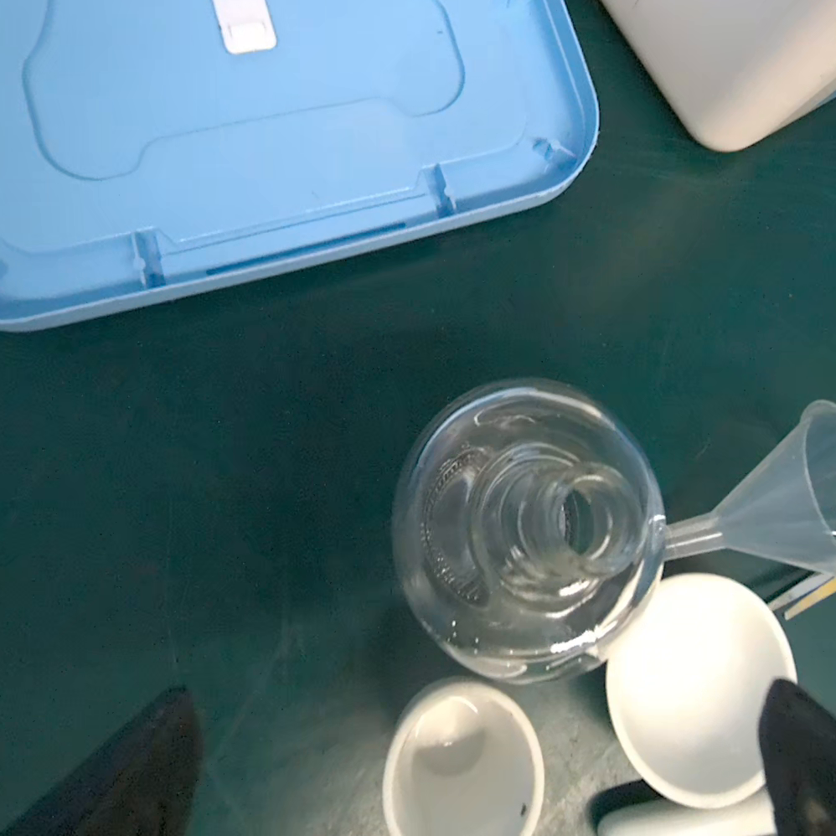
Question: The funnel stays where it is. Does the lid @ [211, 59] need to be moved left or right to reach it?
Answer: right

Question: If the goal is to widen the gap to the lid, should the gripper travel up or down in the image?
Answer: down

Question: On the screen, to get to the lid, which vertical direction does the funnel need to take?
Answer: up

